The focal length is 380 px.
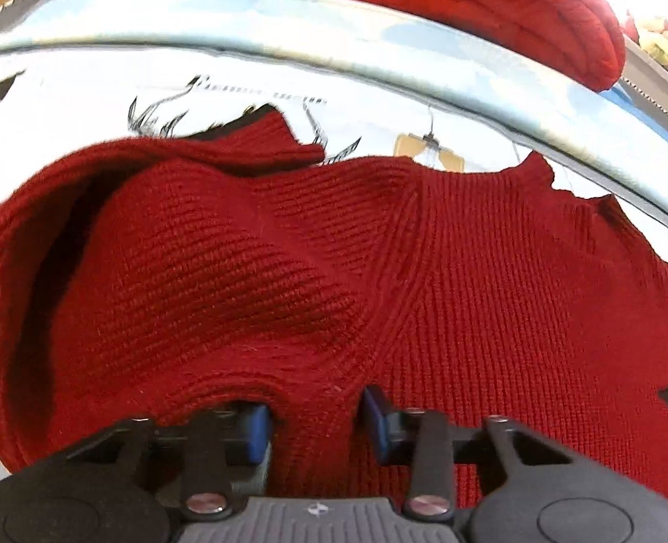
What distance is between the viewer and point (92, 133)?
233mm

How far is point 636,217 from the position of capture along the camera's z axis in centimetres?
32.7

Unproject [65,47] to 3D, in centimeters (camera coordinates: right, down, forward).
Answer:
(-31.9, -28.2, 31.6)

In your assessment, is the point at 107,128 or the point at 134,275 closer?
the point at 134,275

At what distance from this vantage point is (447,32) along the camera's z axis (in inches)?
18.91

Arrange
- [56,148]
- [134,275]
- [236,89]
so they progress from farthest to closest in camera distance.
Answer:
[236,89] > [56,148] > [134,275]

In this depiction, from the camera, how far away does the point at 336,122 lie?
11.07 inches

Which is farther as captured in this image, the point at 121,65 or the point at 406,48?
the point at 406,48

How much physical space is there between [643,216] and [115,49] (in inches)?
24.44

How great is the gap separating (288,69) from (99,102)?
0.173m

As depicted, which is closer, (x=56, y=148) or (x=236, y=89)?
(x=56, y=148)

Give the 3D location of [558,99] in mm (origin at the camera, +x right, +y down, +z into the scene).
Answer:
(322, -254, 442)

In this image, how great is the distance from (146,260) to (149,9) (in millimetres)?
492

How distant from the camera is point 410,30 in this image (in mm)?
456

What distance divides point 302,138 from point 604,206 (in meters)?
0.261

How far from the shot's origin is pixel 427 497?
6.1cm

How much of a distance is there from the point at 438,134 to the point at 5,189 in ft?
1.115

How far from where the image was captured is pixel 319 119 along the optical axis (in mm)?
279

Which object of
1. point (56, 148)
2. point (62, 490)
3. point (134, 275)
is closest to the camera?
point (62, 490)

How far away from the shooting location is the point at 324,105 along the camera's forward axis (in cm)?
29.2

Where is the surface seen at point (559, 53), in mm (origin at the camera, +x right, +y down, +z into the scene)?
(385, -383, 492)

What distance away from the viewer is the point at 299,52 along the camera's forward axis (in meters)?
0.338

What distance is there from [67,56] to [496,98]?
1.581 ft
